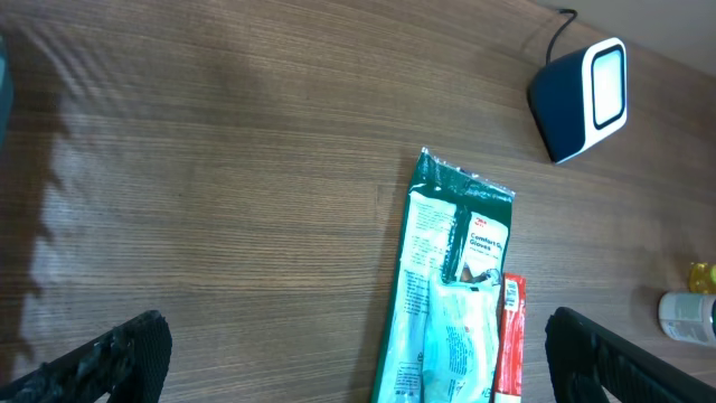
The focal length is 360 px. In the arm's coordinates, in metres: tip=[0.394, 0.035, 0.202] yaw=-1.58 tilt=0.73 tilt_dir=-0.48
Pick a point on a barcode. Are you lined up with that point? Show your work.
Barcode: pixel (510, 284)
Going straight down, the gripper lands at: (254, 288)
Offset right in the picture ≈ 0.270 m
Offset up in the picture ≈ 0.001 m
Picture right, in the arm's axes = (cos(yaw), sin(yaw)) = (cos(-1.58), sin(-1.58)) = (-0.009, -1.000)
Picture up, in the arm's axes = (-sin(yaw), cos(yaw)) = (1.000, -0.009)
Move = offset right × picture right + offset up × picture up = 0.270 × (-0.009, -1.000) + 0.001 × (1.000, -0.009) = (-0.001, -0.270) m
Goal = tip + move = (0.394, 0.035) + (-0.001, -0.270) = (0.393, -0.235) m
Distance to move = √((-0.001)² + (-0.270)²) = 0.270 m
Lined up (within 0.02 m)? 0.270 ≥ 0.02, so no
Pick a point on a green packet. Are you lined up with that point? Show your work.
Green packet: pixel (459, 205)
Going straight down, the gripper lands at: (254, 288)
Offset right in the picture ≈ 0.196 m
Offset up in the picture ≈ 0.082 m
Picture right, in the arm's axes = (cos(yaw), sin(yaw)) = (cos(-1.58), sin(-1.58)) = (-0.009, -1.000)
Picture up, in the arm's axes = (-sin(yaw), cos(yaw)) = (1.000, -0.009)
Move = offset right × picture right + offset up × picture up = 0.196 × (-0.009, -1.000) + 0.082 × (1.000, -0.009) = (0.080, -0.197) m
Goal = tip + move = (0.394, 0.035) + (0.080, -0.197) = (0.474, -0.162) m
Distance to move = √(0.080² + (-0.197)²) = 0.213 m
Lined up (within 0.02 m)? 0.213 ≥ 0.02, so no
